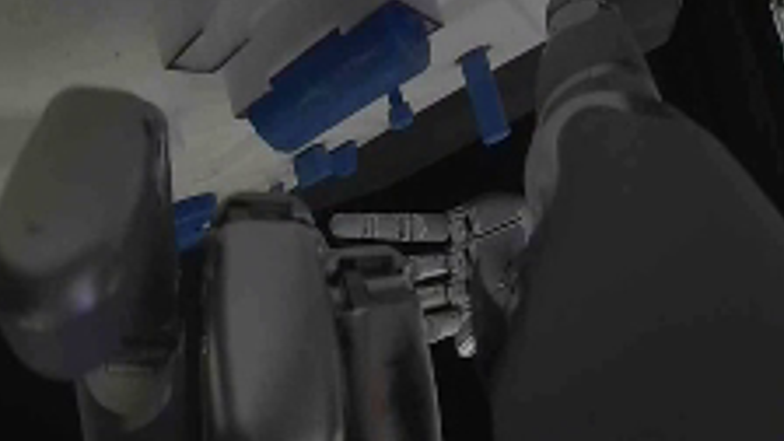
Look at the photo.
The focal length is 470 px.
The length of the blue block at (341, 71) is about 0.061 m.
